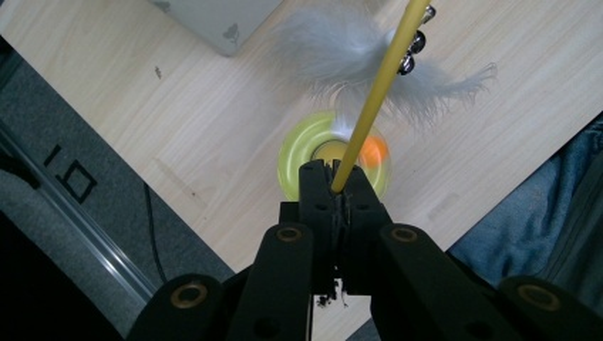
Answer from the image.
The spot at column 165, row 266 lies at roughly 107.9 cm from the camera.
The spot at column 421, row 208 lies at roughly 33.6 cm from the camera.
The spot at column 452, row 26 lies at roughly 31.7 cm from the camera.
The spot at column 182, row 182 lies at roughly 37.4 cm from the camera.
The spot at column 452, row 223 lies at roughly 33.3 cm from the camera.
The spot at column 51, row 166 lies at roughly 111.5 cm from the camera.
